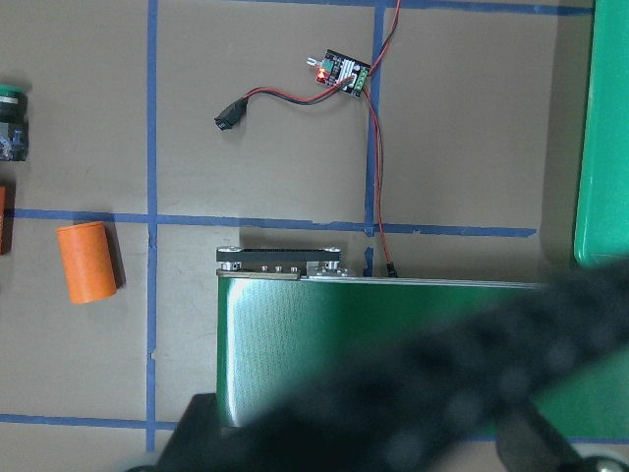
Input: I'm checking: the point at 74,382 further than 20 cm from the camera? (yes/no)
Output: Yes
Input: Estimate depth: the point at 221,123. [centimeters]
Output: ~47.9 cm
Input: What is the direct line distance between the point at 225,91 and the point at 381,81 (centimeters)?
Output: ~16.9 cm
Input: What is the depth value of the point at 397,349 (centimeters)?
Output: ~14.5 cm
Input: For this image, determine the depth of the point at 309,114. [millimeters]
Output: ~494 mm
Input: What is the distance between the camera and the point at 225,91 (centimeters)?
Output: ~49.1 cm
